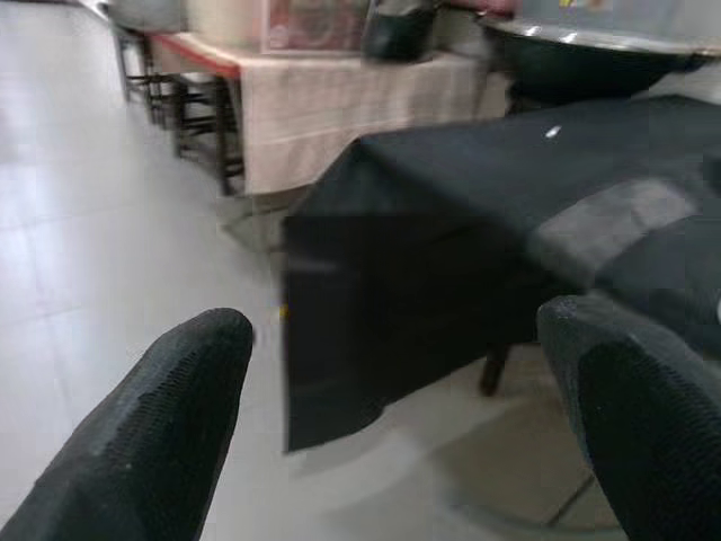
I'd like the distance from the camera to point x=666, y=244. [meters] The depth is 0.31 m.
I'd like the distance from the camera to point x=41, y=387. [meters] The depth is 0.94 m.
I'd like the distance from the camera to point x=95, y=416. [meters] The depth is 0.06 m.
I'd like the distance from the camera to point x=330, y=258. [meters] The depth is 0.51 m.
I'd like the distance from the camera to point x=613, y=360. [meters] The depth is 0.07 m.
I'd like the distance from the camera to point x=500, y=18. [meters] The depth is 0.84 m.
